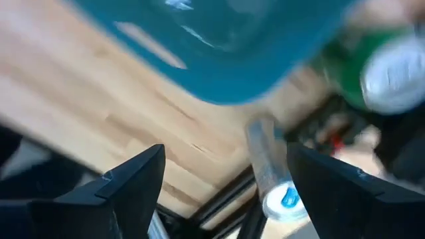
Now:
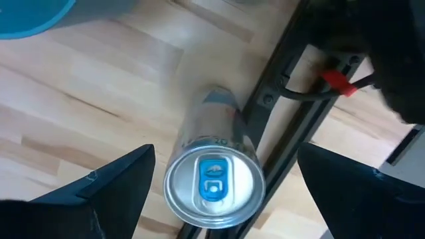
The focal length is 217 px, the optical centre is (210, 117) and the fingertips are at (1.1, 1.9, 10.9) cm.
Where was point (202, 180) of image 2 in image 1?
[287, 199]
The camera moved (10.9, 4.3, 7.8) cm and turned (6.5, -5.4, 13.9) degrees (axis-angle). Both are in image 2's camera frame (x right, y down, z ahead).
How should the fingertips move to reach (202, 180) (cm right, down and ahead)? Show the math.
In image 1: (287, 199)
Lens distortion: small
Without the rotation = (287, 199) rotated by (-6.5, 5.4, -13.9) degrees = (338, 207)
Shift in x = 338 − 202 = 136 px
Pixels from centre = 338 − 210 = 128 px
Depth = (focal length × move right − pixels from centre × move ahead) ÷ shift = (217 × 10.9 − 128 × 7.8) ÷ 136 = (2365.3 − 998.4) ÷ 136 = 1366.9 ÷ 136 = 10.1 cm
Right of the camera = (x − centre x) × depth ÷ focal length = (202 − 210) × 10.1 ÷ 217 = -0.4 cm
Down from the camera = (y − centre y) × depth ÷ focal length = (180 − 117) × 10.1 ÷ 217 = 2.9 cm
Offset = (right, down, depth) − fingertips = (-0.4, 2.9, 10.1) − (1.1, 1.9, 10.9) = (-1.5, 1.0, -0.8) cm
Would the fingertips close on that exact spot? yes
